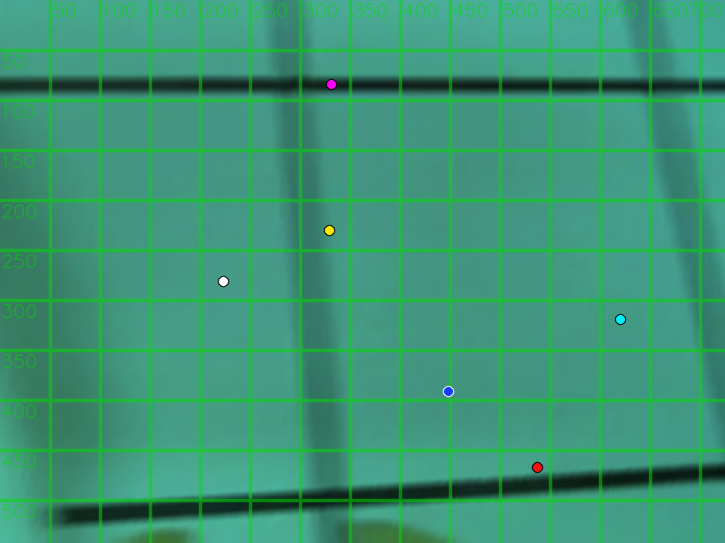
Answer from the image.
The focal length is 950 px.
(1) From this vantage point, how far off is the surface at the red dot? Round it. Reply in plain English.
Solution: Close to 22 centimeters.
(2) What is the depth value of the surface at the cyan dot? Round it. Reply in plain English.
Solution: Close to 24 centimeters.
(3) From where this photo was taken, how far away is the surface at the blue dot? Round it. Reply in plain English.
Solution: Roughly 22 centimeters from the viewpoint.
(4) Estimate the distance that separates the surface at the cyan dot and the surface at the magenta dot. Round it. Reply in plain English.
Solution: Around 9 centimeters, point to point.
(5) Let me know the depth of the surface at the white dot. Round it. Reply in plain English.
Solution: I'd estimate 22 centimeters.
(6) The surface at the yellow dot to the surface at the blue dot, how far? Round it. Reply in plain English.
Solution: roughly 5 centimeters
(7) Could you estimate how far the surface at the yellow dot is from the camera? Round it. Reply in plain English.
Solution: Estimated at 23 centimeters.
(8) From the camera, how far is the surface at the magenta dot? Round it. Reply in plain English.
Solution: Its depth is about 24 centimeters.
